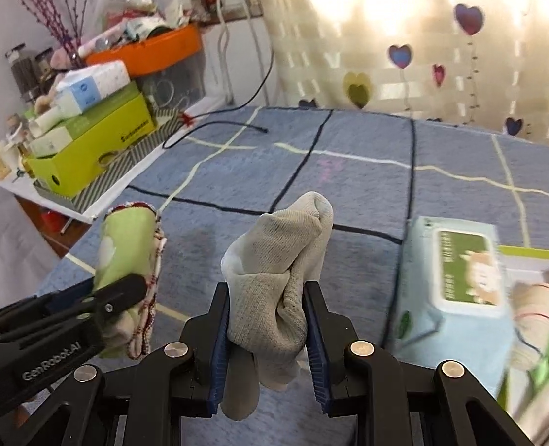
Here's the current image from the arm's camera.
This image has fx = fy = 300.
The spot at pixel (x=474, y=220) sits 12.5 in from the camera.
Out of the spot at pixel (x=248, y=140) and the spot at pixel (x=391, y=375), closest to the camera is the spot at pixel (x=391, y=375).
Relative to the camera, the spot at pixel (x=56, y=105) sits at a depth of 18.5 in.
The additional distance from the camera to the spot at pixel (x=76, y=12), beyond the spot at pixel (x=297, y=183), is 6.4 in.
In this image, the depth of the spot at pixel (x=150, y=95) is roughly 24.9 in.
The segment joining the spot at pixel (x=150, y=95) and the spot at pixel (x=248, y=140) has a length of 12.2 in.
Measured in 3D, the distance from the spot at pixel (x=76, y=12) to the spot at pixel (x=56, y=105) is 16.1 in.
